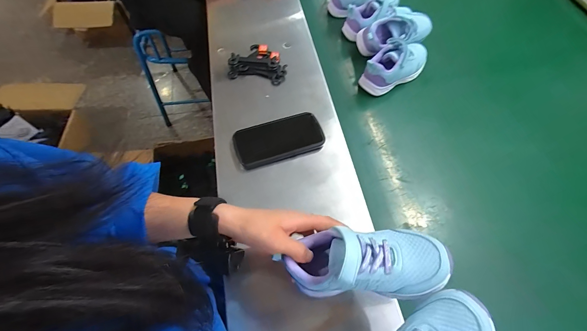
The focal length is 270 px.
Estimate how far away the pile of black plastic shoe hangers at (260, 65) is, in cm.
60.2
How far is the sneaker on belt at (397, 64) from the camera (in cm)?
60.3
